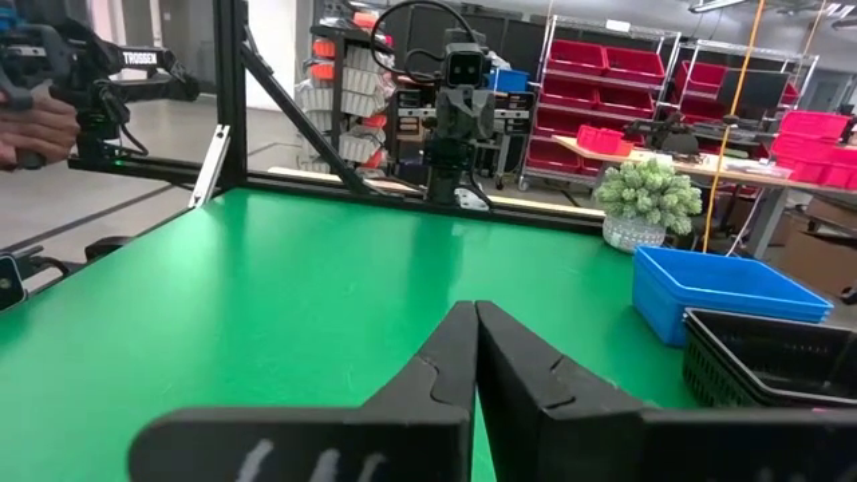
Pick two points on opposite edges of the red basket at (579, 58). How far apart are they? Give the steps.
Physical size ≈ 51.7 cm
Opposite edges: (549, 53), (606, 61)
Apparent size = √((606 - 549)² + (61 - 53)²) = 58 px
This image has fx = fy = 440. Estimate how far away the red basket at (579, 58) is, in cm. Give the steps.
Depth = focal length · physical size / apparent size = 440 · 51.7 / 58 = 392.2 cm
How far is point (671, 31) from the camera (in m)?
4.080
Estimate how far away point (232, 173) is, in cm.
72.7
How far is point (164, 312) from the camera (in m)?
0.377
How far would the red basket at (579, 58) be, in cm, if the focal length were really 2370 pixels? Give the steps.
Depth = focal length · physical size / apparent size = 2370 · 51.7 / 58 = 2112.6 cm
